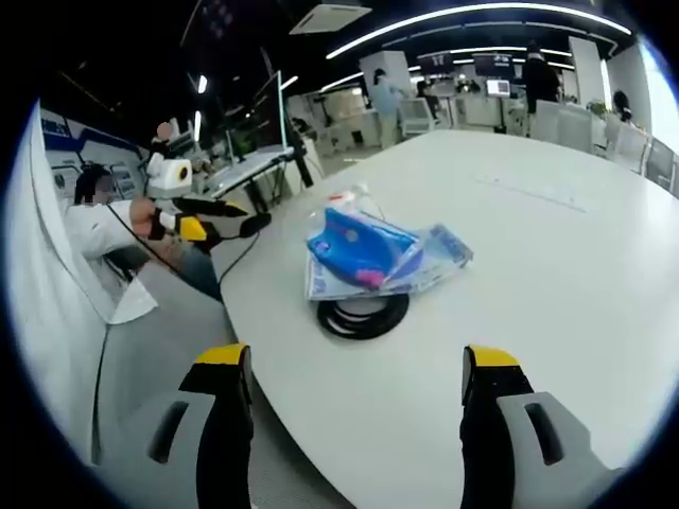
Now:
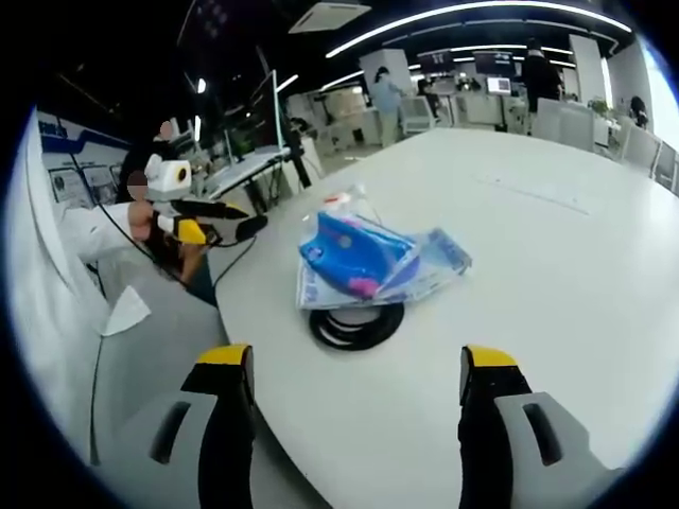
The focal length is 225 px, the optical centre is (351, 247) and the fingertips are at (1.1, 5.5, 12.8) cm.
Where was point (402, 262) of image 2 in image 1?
[407, 254]
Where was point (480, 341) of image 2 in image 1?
[481, 340]
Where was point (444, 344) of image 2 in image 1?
[446, 333]
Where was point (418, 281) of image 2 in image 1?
[422, 273]
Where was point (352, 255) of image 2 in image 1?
[359, 248]
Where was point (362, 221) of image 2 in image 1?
[367, 217]
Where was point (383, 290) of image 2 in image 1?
[389, 280]
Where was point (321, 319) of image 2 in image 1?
[329, 310]
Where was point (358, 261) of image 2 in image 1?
[364, 254]
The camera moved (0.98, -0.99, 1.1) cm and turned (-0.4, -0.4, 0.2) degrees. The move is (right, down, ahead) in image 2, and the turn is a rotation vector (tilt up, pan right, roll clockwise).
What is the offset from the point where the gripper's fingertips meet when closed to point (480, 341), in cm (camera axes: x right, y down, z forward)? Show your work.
In image 1: (481, 340)
Lens distortion: too large to triangulate
Depth by eye ~ 18.6 cm
Right of the camera ~ 13.0 cm
Down from the camera ~ 9.6 cm
From the fingertips = (right, down, depth) - fingertips = (13.0, 9.6, 18.6) - (1.1, 5.5, 12.8) = (11.9, 4.1, 5.8) cm
Would closing now pinch that exact spot? no
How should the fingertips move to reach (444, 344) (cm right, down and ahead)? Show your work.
In image 1: (446, 333)
Lens distortion: too large to triangulate
Depth by eye ~ 19.9 cm
Right of the camera ~ 9.3 cm
Down from the camera ~ 9.8 cm
From the fingertips = (right, down, depth) - fingertips = (9.3, 9.8, 19.9) - (1.1, 5.5, 12.8) = (8.2, 4.3, 7.1) cm
Would closing now pinch that exact spot? no
